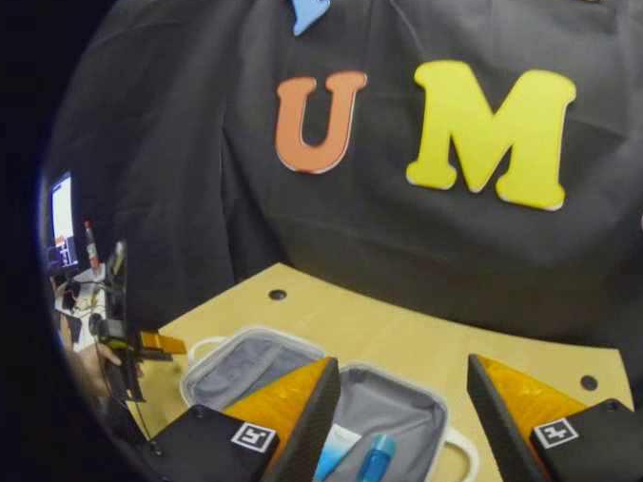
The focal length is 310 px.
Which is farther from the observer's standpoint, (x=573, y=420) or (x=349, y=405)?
(x=349, y=405)

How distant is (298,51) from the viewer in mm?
722

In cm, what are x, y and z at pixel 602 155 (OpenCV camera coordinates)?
(51.2, -18.5, 35.8)

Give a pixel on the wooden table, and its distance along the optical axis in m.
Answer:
(401, 335), 0.651 m

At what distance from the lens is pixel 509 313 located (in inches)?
23.00

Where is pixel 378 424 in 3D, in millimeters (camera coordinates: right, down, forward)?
(69, 353, 417)

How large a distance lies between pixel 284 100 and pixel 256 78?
129 mm

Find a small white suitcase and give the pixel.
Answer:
(458, 473)

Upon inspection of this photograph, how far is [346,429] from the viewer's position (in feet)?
1.371

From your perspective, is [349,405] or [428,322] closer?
[349,405]

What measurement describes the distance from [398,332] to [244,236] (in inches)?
24.83

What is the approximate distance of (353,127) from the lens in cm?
70.0

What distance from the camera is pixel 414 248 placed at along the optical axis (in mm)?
688

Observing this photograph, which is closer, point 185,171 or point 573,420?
point 573,420

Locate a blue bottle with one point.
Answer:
(373,467)

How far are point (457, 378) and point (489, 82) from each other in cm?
69.1

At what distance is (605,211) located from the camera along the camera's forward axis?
380mm

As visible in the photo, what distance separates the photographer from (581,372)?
41.5cm

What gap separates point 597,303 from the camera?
1.446 feet

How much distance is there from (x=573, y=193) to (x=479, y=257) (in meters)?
0.256

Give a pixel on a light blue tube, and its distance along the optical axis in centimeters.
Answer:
(338, 453), 36.9 centimeters
